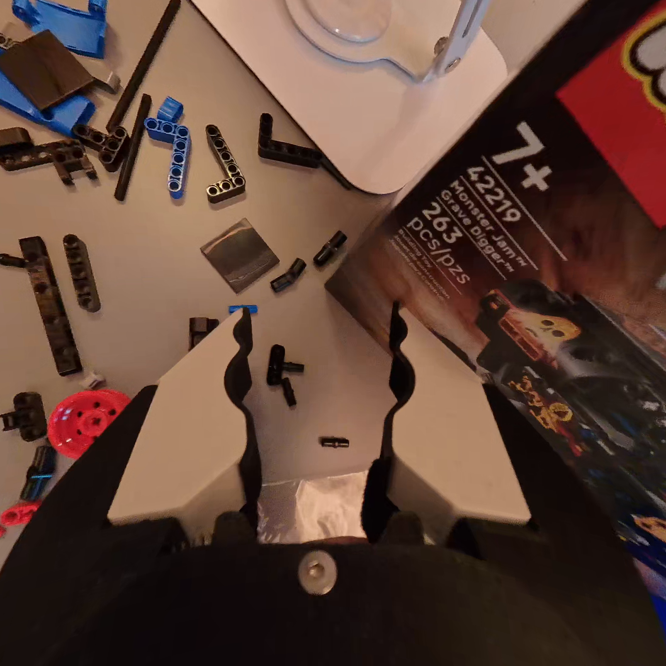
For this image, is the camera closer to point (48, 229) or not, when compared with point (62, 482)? No
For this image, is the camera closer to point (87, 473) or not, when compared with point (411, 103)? Yes
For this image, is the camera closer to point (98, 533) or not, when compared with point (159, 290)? Yes
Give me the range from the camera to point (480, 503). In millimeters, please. 63 millimetres
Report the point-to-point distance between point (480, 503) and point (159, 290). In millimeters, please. 179 millimetres
